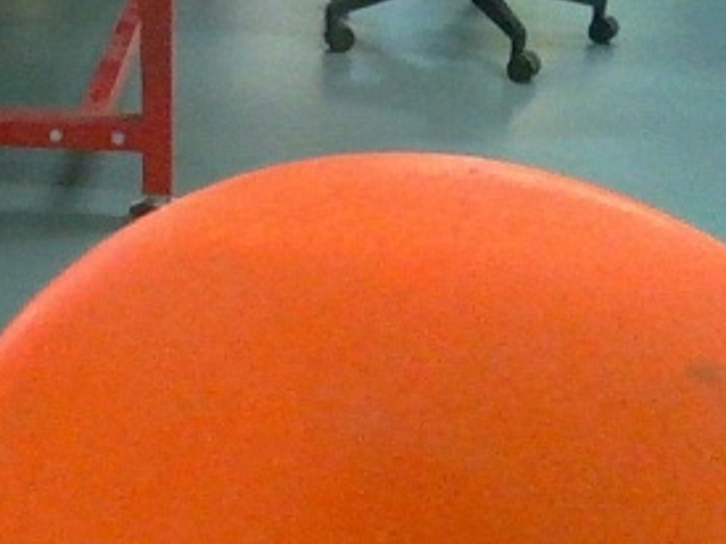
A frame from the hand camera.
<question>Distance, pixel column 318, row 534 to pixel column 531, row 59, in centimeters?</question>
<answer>206.7 centimeters</answer>
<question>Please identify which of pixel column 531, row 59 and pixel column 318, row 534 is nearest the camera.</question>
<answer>pixel column 318, row 534</answer>
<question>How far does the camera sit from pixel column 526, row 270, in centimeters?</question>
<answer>8.2 centimeters</answer>
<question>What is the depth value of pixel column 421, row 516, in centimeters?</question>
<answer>6.9 centimeters</answer>
